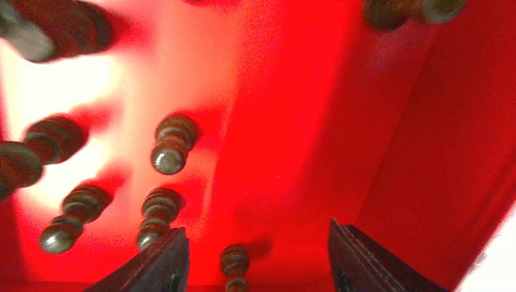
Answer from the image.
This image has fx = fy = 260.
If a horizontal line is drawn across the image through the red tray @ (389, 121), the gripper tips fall below it.
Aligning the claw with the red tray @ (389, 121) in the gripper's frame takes 56 millimetres to the right and 32 millimetres up.
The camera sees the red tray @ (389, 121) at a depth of 117 millimetres.
